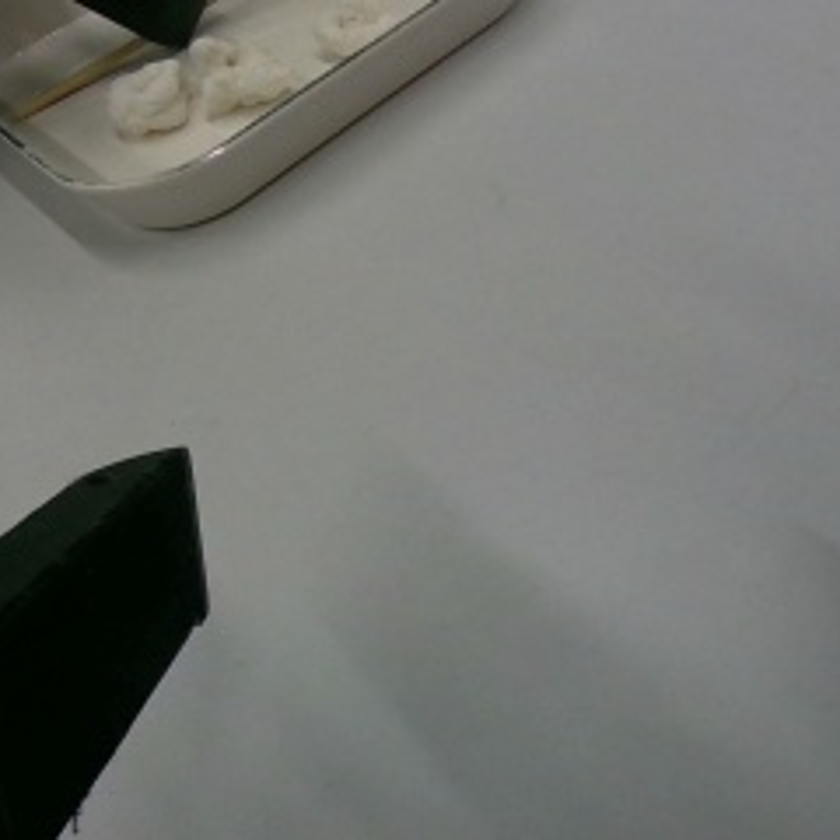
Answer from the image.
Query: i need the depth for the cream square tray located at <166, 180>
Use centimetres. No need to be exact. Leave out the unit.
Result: 17
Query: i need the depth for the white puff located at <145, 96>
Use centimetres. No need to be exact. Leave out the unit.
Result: 20
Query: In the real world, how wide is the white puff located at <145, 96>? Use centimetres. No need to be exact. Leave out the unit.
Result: 2
